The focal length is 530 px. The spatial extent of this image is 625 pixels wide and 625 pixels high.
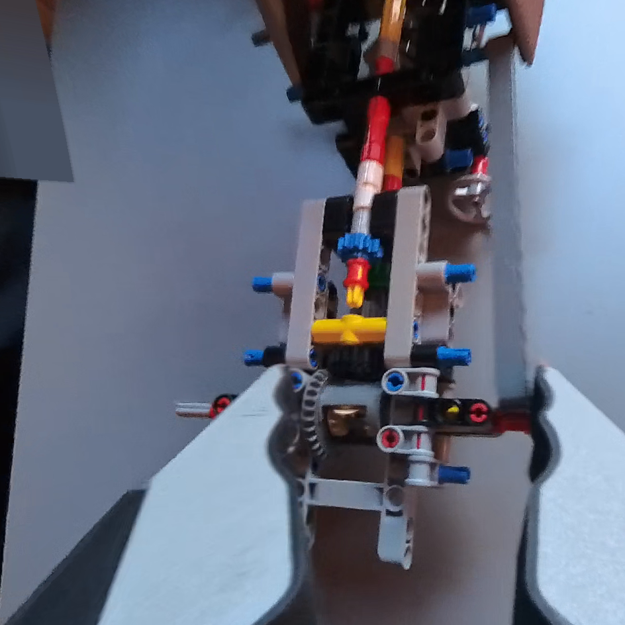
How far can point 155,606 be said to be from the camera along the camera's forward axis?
7.0 centimetres

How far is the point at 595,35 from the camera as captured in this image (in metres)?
0.233

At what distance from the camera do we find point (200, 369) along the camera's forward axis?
0.749 feet

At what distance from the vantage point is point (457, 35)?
183 millimetres

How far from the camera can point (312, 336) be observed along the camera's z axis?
0.164 metres
